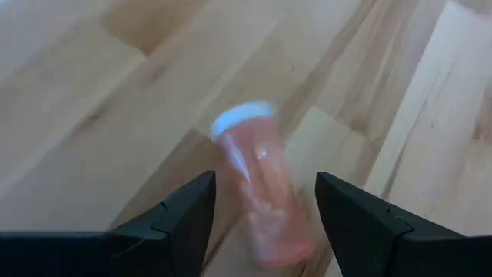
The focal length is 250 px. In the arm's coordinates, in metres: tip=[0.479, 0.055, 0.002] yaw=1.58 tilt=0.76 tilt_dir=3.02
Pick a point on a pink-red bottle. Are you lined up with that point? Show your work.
Pink-red bottle: at (261, 191)
Spot straight below the gripper: (269, 184)
Offset right in the image: about -0.003 m
Offset up in the image: about -0.003 m
Image right, in the arm's axes = (cos(yaw), sin(yaw)) = (cos(1.58), sin(1.58)) = (-0.009, 1.000)
Image up, in the arm's axes = (-sin(yaw), cos(yaw)) = (-1.000, -0.009)
Move = offset right * image right + offset up * image up = -0.003 * (-0.009, 1.000) + (-0.003) * (-1.000, -0.009) = (0.003, -0.003) m
New position = tip + move = (0.479, 0.055) + (0.003, -0.003) = (0.482, 0.052) m
Distance to move = sqrt(0.003^2 + (-0.003)^2) = 0.004 m
Lined up (within 0.02 m)? 0.004 < 0.02, so yes
